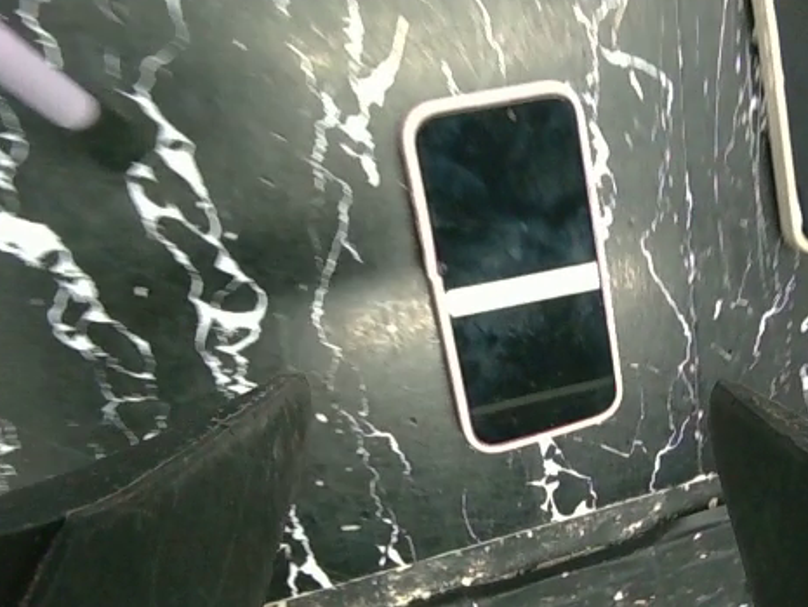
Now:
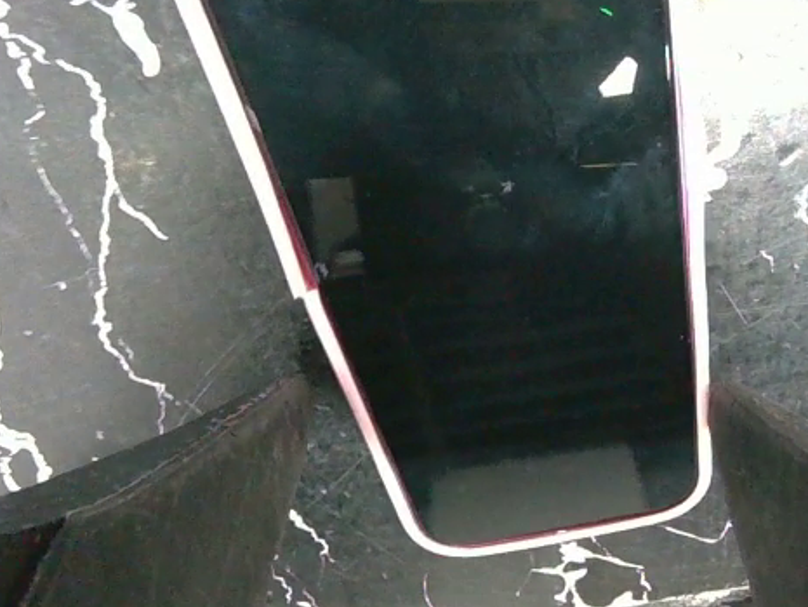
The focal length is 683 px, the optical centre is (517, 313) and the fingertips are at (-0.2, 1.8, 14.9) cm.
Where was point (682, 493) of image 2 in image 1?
[609, 400]
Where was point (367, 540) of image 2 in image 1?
[433, 460]
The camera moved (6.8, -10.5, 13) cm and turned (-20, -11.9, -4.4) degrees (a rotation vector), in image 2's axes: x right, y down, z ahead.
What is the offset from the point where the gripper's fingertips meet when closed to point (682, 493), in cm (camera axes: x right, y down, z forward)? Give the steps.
Same point in image 1: (609, 400)
Lens distortion: small
Without the rotation = (609, 400) rotated by (20, 11.9, 4.4) degrees = (766, 169)
Shift in y = 169 - 493 = -324 px
Pixels from centre = 169 - 313 = -144 px
Depth = (focal length · move down - pixels from centre · move ahead) / shift = (683 · (-10.5) - (-144) · 13) / (-324) = (-7171.5 - (-1872)) / (-324) = -5299.5 / (-324) = 16.4 cm
Right of the camera = (x - centre x) · depth / focal length = (682 - 517) · 16.4 / 683 = 4.0 cm
Down from the camera = (y - centre y) · depth / focal length = (493 - 313) · 16.4 / 683 = 4.3 cm
Offset = (right, down, depth) - fingertips = (4.0, 4.3, 16.4) - (-0.2, 1.8, 14.9) = (4.2, 2.5, 1.5) cm
If I closed now, would that point be between the fingertips? no
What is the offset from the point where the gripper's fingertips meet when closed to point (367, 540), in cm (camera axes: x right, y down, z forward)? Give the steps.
Same point in image 1: (433, 460)
Lens distortion: small
Without the rotation = (433, 460) rotated by (20, 11.9, 4.4) degrees = (575, 217)
Shift in y = 217 - 540 = -323 px
Pixels from centre = 217 - 313 = -96 px
Depth = (focal length · move down - pixels from centre · move ahead) / shift = (683 · (-10.5) - (-96) · 13) / (-323) = (-7171.5 - (-1248)) / (-323) = -5923.5 / (-323) = 18.3 cm
Right of the camera = (x - centre x) · depth / focal length = (367 - 517) · 18.3 / 683 = -4.0 cm
Down from the camera = (y - centre y) · depth / focal length = (540 - 313) · 18.3 / 683 = 6.1 cm
Offset = (right, down, depth) - fingertips = (-4.0, 6.1, 18.3) - (-0.2, 1.8, 14.9) = (-3.8, 4.3, 3.4) cm
If I closed now, would that point be between the fingertips? no
